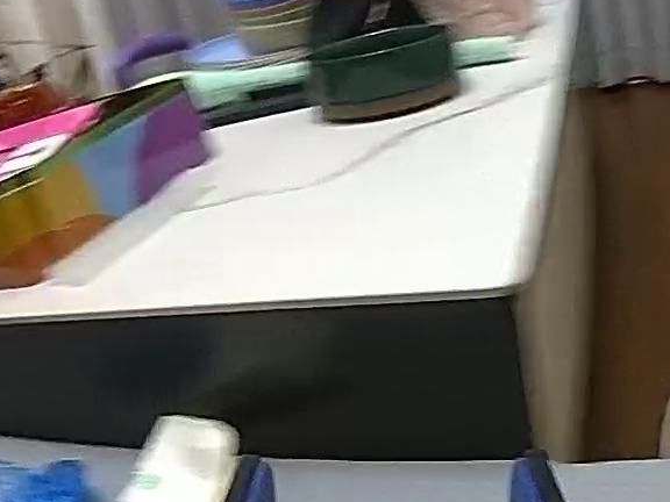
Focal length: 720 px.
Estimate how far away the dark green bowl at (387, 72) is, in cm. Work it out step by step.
Actual span ≈ 12.7 cm
Edge pixels: (307, 87), (452, 60)
Span in pixels = √((452 − 307)² + (87 − 60)²) = 147 px
Distance = focal length × actual span / span in pixels = 720 × 12.7 / 147 = 62.2 cm
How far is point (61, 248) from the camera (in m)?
0.434
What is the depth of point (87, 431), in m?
0.426
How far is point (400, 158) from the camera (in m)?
0.481
